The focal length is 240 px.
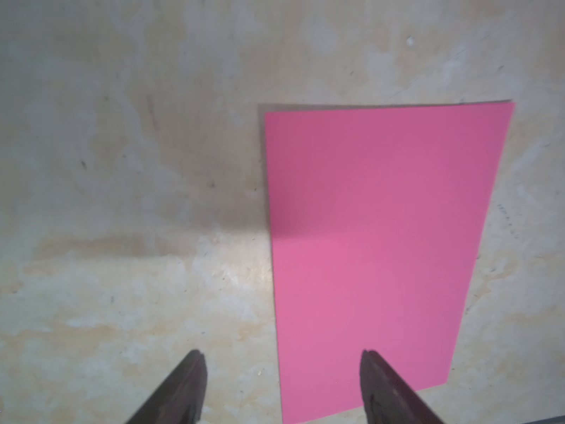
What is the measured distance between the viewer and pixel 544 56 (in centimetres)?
13.7

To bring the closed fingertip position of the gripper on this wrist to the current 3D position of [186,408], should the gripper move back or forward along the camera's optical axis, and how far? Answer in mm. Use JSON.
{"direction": "back", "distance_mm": 21}

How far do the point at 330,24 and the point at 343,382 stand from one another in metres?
0.207

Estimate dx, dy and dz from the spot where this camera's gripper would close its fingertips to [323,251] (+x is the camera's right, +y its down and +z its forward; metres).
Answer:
(0.026, -0.034, 0.046)

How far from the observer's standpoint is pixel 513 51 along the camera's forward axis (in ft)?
0.435

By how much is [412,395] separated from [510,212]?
6.10 inches

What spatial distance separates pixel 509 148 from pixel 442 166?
0.153 feet

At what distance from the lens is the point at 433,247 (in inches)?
6.11

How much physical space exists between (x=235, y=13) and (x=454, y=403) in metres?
0.315

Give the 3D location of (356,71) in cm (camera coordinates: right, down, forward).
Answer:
(3.6, -6.2, 11.8)

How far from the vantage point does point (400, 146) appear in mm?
132

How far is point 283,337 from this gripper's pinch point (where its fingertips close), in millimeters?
60

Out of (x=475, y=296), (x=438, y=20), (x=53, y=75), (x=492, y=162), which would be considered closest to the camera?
(x=53, y=75)

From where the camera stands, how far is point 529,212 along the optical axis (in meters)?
0.166

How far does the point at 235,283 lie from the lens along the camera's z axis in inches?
5.20

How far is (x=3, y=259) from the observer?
0.104 metres

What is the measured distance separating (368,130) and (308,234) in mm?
59

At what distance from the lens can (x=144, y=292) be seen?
122 mm

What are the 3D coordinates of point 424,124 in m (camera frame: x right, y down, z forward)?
(0.076, -0.043, 0.131)

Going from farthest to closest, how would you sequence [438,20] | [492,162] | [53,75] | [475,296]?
[475,296], [492,162], [438,20], [53,75]

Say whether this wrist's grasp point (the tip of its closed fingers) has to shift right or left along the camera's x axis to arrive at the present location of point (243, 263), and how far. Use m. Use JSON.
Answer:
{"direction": "left", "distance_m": 0.019}

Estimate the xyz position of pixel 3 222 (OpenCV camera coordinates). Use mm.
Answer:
(-123, 4, 101)

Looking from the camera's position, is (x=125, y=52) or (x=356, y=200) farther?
(x=356, y=200)

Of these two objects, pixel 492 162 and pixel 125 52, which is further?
pixel 492 162

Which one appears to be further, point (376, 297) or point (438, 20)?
point (376, 297)

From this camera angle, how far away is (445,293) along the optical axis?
16.9cm

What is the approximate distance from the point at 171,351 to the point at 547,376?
34.7cm
